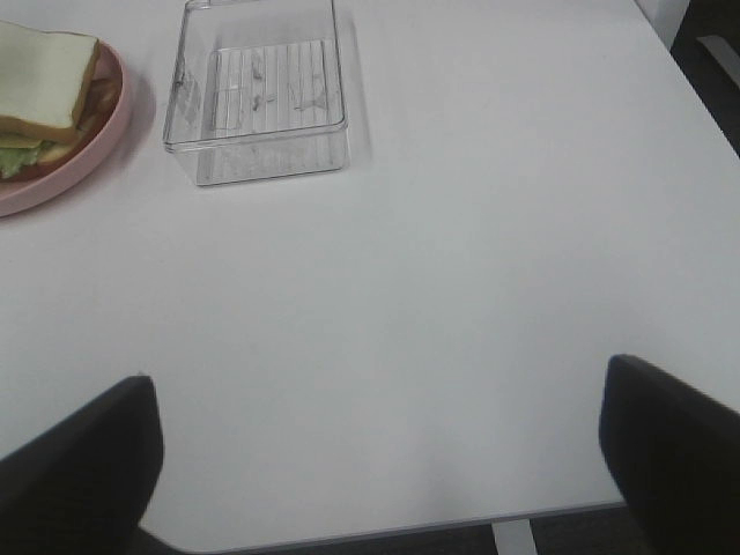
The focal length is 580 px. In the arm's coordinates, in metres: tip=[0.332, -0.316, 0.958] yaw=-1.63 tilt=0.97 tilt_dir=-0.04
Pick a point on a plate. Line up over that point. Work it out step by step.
Plate: at (19, 195)
Where the gripper would land: (368, 554)
Gap right in the picture ≈ -0.250 m
Gap up in the picture ≈ 0.234 m
Picture right, in the arm's axes = (cos(yaw), sin(yaw)) = (cos(-1.63), sin(-1.63)) = (-0.059, -0.998)
Picture up, in the arm's axes = (-sin(yaw), cos(yaw)) = (0.998, -0.059)
Move = gap right × picture right + gap up × picture up = -0.250 × (-0.059, -0.998) + 0.234 × (0.998, -0.059) = (0.248, 0.236) m
Goal = tip + move = (0.332, -0.316) + (0.248, 0.236) = (0.580, -0.080) m
Distance to move = √(0.248² + 0.236²) = 0.342 m
Lined up before the move (within 0.02 m)? 0.342 ≥ 0.02, so no
